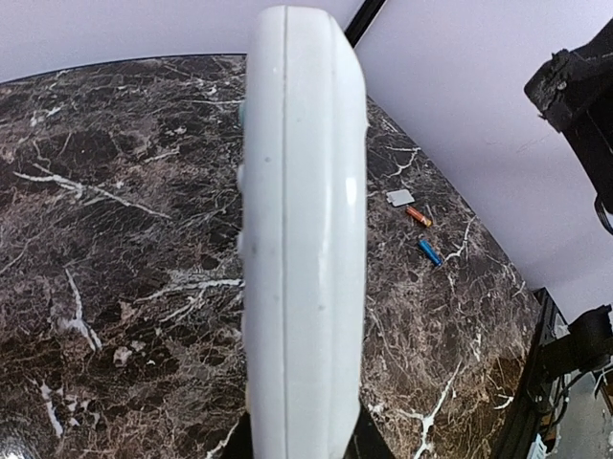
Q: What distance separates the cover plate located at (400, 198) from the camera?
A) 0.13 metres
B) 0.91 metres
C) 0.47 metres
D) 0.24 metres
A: C
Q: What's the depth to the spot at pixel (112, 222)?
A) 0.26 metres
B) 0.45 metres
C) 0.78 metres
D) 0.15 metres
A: A
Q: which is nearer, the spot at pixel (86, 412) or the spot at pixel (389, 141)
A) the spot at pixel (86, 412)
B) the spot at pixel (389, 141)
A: A
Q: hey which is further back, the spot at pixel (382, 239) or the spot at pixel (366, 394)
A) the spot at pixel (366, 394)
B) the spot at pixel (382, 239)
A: B
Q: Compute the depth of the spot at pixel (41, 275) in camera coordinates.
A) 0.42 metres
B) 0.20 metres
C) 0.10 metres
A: B
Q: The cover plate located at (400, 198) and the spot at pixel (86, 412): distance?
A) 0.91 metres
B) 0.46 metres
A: B
